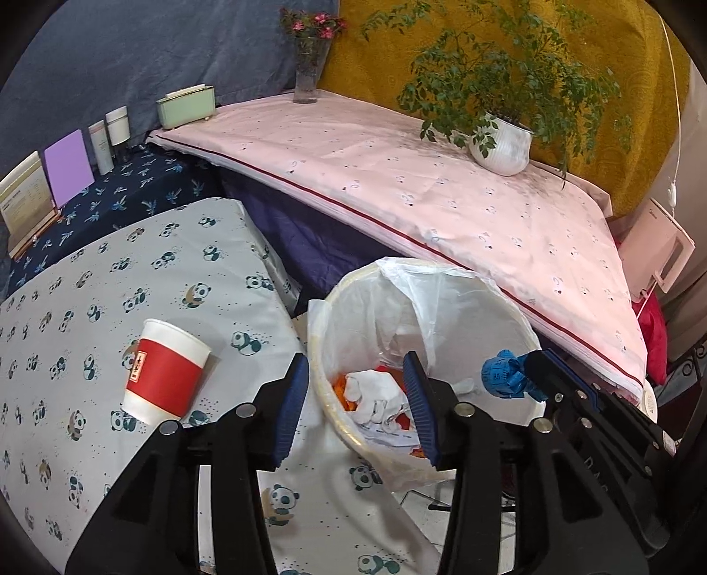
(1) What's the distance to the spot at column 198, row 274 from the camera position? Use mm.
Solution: approx. 289 mm
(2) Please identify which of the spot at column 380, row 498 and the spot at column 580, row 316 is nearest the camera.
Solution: the spot at column 380, row 498
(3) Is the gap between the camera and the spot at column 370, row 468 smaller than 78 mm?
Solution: no
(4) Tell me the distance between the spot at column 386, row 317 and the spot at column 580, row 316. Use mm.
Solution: approx. 273 mm
